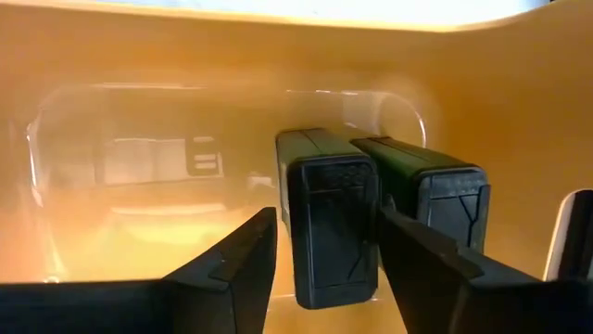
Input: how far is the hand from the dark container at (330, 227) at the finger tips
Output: 0.2in
